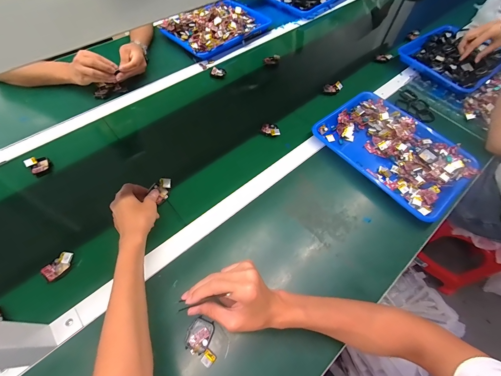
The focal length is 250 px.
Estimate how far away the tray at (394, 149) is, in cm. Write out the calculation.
Endpoints: (343, 104), (457, 197)
Real size: about 36.1 cm
Apparent size = sqrt((457 - 343)^2 + (197 - 104)^2) = 147 px
Distance from the camera = focal length * real size / apparent size = 250 * 36.1 / 147 = 61.4 cm
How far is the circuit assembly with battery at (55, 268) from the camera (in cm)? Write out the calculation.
Endpoints: (44, 277), (73, 253)
Real size: about 6.9 cm
Apparent size = sqrt((73 - 44)^2 + (277 - 253)^2) = 38 px
Distance from the camera = focal length * real size / apparent size = 250 * 6.9 / 38 = 45.4 cm
